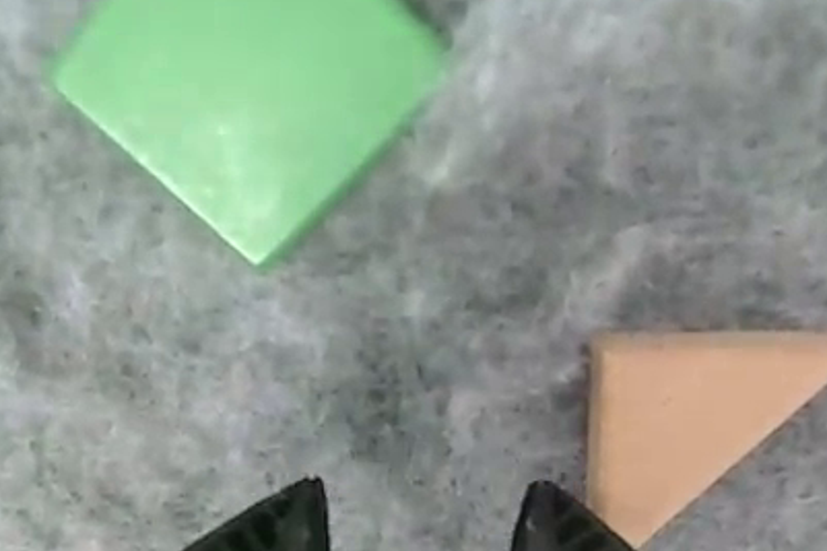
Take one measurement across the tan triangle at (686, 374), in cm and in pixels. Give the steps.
Actual span ≈ 2.1 cm
Edges: (650, 332), (751, 450)
Span in the image = √((751 − 650)² + (450 − 332)²) = 155 px
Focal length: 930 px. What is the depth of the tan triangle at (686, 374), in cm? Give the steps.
Distance from the camera = focal length × actual span ÷ span in the image = 930 × 2.1 ÷ 155 = 12.6 cm
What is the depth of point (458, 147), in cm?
12.1
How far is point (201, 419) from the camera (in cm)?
13.2
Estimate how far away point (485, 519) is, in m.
0.137
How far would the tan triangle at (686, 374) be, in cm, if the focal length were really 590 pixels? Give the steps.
Distance from the camera = focal length × actual span ÷ span in the image = 590 × 2.1 ÷ 155 = 8.0 cm
